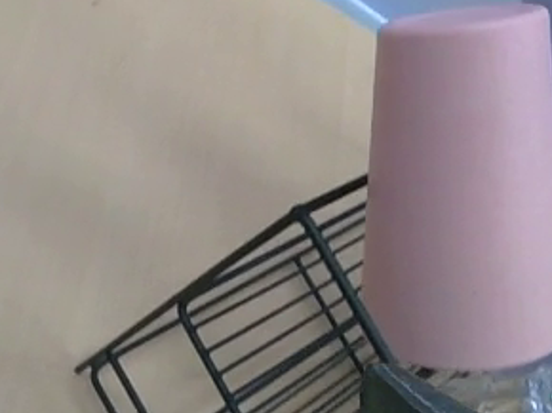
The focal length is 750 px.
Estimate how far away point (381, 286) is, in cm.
29.9
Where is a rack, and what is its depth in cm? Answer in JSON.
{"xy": [261, 349], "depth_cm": 56.1}
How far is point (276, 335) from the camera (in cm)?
57.2
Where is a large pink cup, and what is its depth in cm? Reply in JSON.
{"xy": [463, 235], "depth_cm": 27.1}
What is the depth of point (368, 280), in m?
0.309
